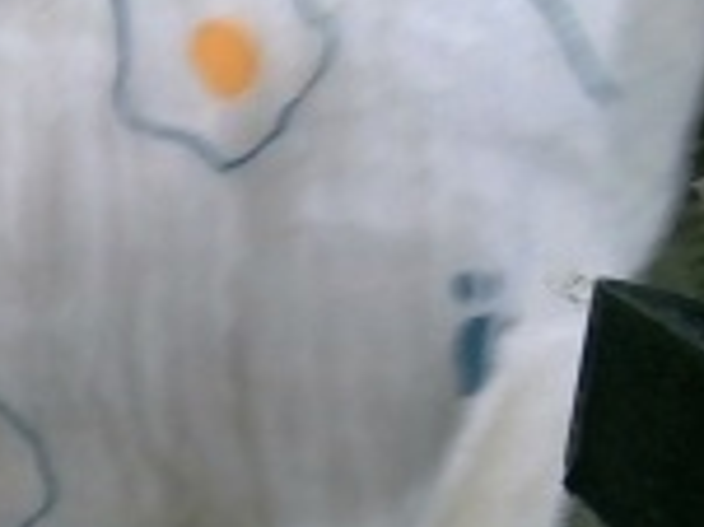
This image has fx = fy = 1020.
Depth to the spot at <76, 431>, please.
140 mm.

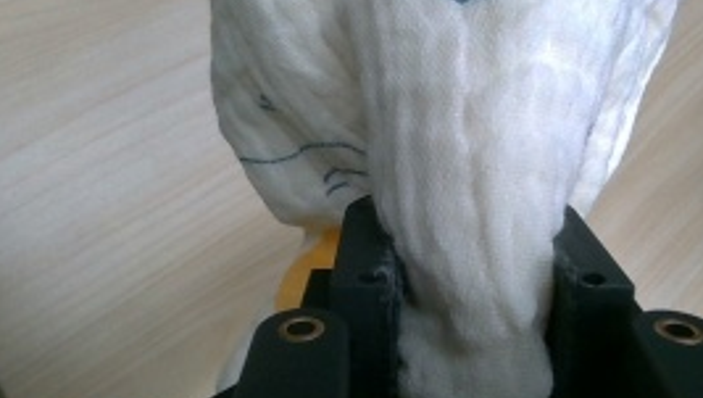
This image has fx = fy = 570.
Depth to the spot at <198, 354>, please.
255 mm.

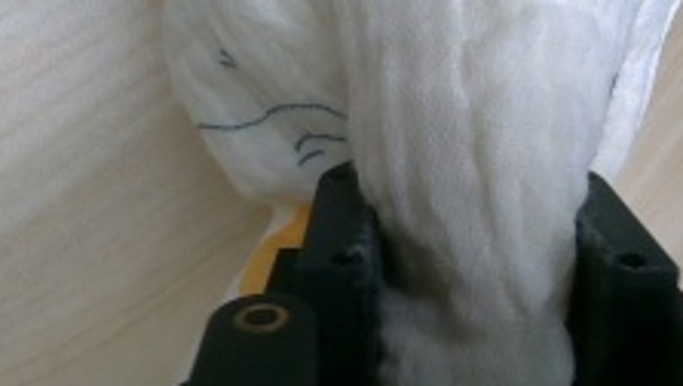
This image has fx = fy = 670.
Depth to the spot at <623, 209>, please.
85 mm.

